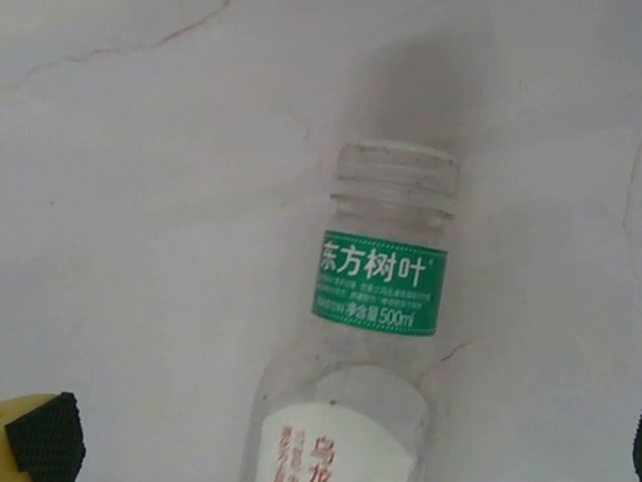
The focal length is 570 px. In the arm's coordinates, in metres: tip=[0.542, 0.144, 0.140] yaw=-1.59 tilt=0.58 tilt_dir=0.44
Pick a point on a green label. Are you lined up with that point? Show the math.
Green label: at (376, 285)
Going straight down, the gripper lands at: (447, 328)
Error right in the picture ≈ -0.015 m
Error up in the picture ≈ 0.019 m
Picture right, in the arm's axes = (cos(yaw), sin(yaw)) = (cos(-1.59), sin(-1.59)) = (-0.019, -1.000)
Picture up, in the arm's axes = (-sin(yaw), cos(yaw)) = (1.000, -0.019)
Move = error right × picture right + error up × picture up = -0.015 × (-0.019, -1.000) + 0.019 × (1.000, -0.019) = (0.019, 0.015) m
Target = tip + move = (0.542, 0.144) + (0.019, 0.015) = (0.561, 0.159) m
Length of the move = √(0.019² + 0.015²) = 0.024 m
Lined up (within 0.02 m)? 0.024 ≥ 0.02, so no
